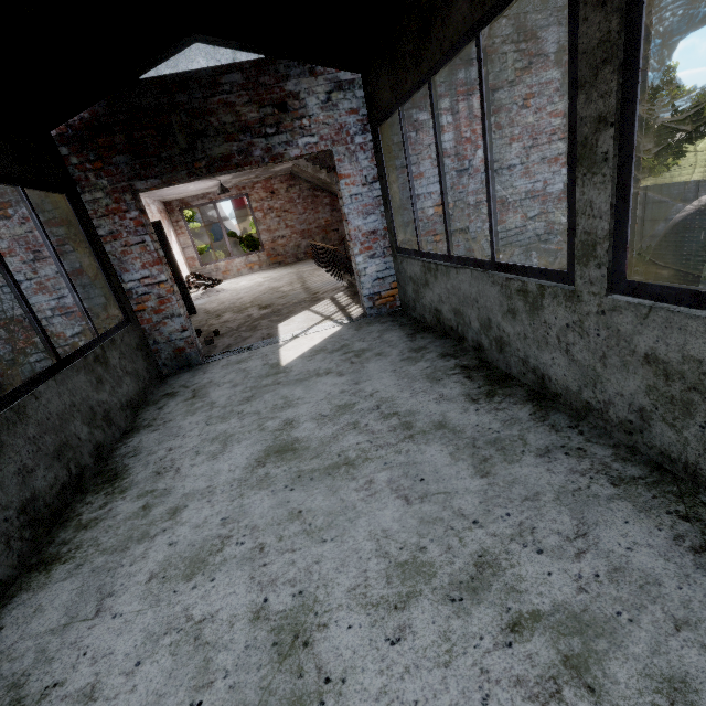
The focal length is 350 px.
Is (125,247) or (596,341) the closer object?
(596,341)

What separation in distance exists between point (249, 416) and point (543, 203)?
199 inches

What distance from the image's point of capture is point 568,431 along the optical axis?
83.0 inches

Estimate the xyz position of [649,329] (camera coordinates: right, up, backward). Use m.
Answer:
(1.36, 0.11, -1.62)

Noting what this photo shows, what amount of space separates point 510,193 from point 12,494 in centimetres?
603

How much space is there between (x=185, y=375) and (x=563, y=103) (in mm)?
6206

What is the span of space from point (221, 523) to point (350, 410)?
1.23 meters

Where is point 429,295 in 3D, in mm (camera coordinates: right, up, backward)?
(873, 659, -4020)

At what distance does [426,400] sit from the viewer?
2762 mm

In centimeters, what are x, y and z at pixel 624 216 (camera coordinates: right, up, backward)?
(124, 62, -161)

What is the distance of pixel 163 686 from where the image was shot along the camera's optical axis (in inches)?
52.6

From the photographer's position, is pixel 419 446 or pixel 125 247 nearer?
pixel 419 446

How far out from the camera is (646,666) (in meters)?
1.09

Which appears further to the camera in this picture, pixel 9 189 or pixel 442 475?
pixel 9 189

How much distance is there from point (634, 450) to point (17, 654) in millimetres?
3124

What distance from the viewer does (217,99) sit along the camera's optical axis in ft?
12.9

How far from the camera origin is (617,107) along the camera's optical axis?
149cm

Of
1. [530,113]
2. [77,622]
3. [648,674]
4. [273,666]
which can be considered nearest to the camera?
[648,674]

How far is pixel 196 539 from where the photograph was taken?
197cm

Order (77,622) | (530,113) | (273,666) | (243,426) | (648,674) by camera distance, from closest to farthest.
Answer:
(648,674), (273,666), (77,622), (243,426), (530,113)

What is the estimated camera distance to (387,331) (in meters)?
4.43

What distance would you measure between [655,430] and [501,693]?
1.38 metres

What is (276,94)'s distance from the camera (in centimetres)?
404
